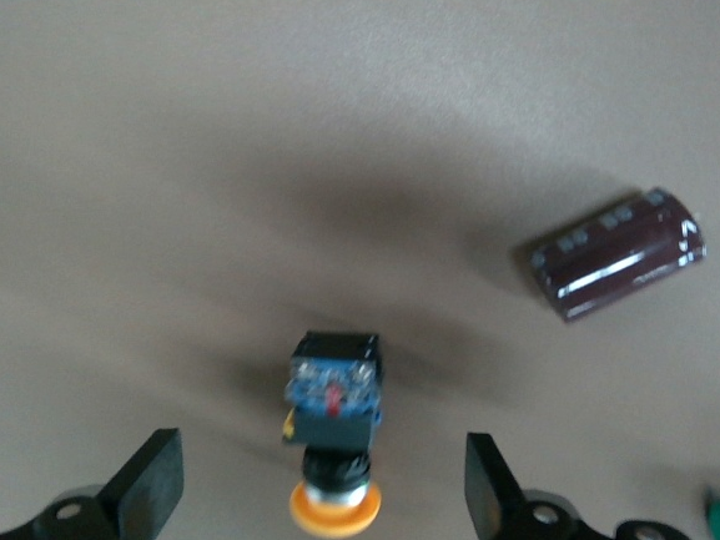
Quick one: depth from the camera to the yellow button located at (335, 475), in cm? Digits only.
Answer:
19.5
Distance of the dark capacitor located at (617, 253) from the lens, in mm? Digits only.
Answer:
164
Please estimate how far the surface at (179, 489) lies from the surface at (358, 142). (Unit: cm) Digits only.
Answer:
13.5
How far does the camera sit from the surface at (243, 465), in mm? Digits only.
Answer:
233
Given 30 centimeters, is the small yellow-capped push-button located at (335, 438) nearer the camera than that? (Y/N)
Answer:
Y
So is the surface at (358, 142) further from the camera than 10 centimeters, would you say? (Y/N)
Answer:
Y
